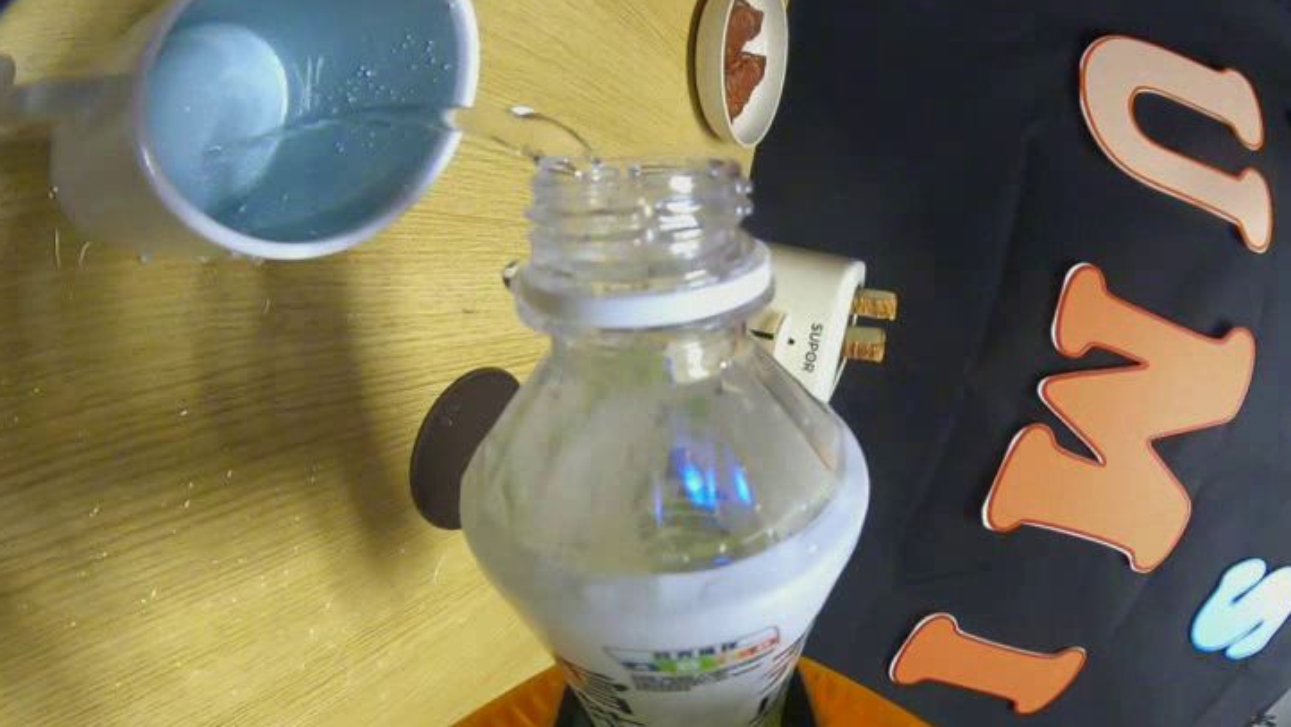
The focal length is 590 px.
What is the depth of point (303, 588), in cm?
23.2
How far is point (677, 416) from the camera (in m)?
0.075
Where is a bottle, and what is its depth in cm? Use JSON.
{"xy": [665, 482], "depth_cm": 7.4}
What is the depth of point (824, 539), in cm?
7.7
